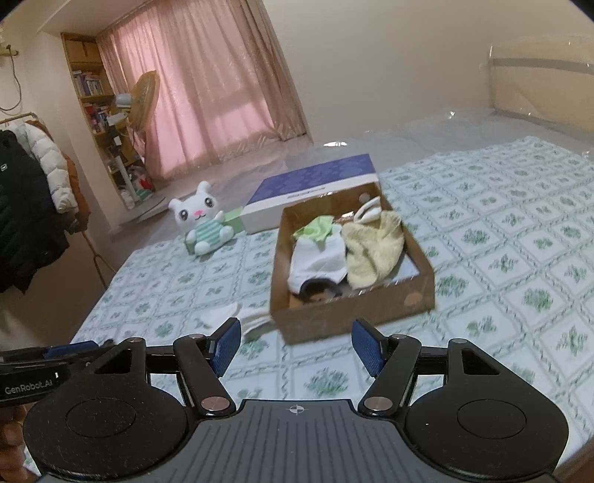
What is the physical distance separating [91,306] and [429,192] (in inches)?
73.98

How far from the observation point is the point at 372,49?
1.135m

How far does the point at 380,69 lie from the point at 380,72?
1.8cm

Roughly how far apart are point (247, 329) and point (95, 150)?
196.6 centimetres

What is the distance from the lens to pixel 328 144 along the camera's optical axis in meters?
1.326

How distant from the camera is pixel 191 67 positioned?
1.725 meters

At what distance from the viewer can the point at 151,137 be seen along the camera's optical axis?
1.977 metres

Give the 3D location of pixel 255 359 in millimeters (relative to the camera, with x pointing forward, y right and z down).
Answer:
(368, -57, 144)

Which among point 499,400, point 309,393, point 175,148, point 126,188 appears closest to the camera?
point 499,400

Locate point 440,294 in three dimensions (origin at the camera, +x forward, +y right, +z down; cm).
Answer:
(34.8, 19.9, 5.3)

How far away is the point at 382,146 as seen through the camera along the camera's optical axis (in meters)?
1.033

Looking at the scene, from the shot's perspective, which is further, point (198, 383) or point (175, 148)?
point (175, 148)

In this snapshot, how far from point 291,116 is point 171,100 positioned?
1.015m

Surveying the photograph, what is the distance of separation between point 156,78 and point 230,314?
1785 mm

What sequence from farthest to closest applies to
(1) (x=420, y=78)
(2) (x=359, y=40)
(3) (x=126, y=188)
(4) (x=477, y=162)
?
1. (3) (x=126, y=188)
2. (1) (x=420, y=78)
3. (2) (x=359, y=40)
4. (4) (x=477, y=162)

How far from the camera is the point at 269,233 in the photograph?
2.247 ft

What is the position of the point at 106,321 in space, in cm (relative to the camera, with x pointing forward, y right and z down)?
(56.6, -47.7, 16.3)

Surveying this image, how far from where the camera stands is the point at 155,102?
4.879 feet

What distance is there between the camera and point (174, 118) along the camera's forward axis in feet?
6.365

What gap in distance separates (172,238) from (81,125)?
1471 mm

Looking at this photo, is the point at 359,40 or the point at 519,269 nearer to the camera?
the point at 519,269
